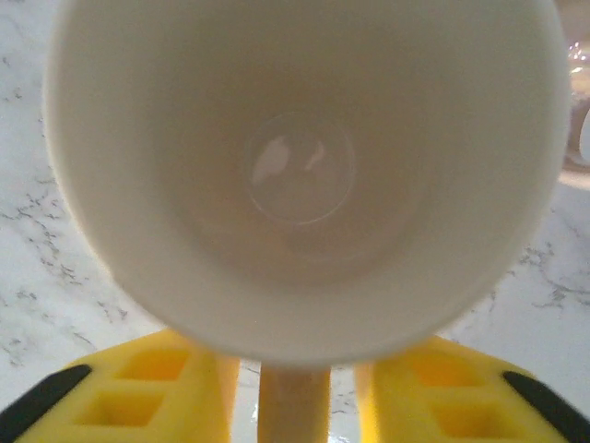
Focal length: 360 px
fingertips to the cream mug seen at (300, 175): 7 cm.
